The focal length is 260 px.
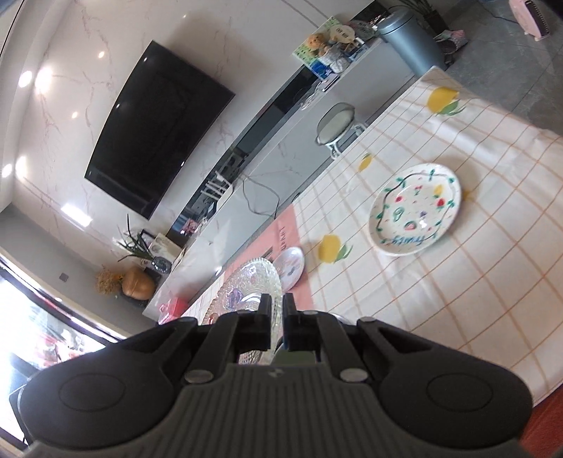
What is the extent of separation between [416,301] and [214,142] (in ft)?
5.82

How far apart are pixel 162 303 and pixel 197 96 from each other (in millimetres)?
1883

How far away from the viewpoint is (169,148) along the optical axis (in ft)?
5.42

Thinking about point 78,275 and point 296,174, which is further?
point 78,275

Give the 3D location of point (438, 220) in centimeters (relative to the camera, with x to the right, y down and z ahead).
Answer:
(19.7, -2.1, 27.9)

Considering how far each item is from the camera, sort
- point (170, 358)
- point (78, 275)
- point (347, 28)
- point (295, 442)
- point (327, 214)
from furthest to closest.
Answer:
point (78, 275) → point (347, 28) → point (327, 214) → point (170, 358) → point (295, 442)

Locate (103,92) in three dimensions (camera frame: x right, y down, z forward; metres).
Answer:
(-1.272, -1.065, 1.410)

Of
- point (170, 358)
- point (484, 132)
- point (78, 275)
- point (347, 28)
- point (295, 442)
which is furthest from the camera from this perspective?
point (78, 275)

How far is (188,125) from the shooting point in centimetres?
157.1

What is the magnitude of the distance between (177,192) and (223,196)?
1.389 feet

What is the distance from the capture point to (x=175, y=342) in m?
0.07

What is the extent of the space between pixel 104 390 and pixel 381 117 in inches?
25.04

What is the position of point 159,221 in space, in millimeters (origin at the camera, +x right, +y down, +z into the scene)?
(-1005, -135, 2112)

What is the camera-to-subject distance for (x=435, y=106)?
0.38 metres

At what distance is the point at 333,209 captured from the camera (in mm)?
493

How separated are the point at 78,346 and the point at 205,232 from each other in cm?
206.7

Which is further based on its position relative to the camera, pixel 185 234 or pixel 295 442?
pixel 185 234

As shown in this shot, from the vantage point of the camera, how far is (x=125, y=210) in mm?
2002

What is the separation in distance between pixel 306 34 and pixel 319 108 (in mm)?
556

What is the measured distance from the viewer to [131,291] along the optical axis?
7.427 feet

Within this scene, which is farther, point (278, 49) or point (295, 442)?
point (278, 49)

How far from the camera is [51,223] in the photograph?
2.01 meters

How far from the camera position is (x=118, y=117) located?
145.8 cm
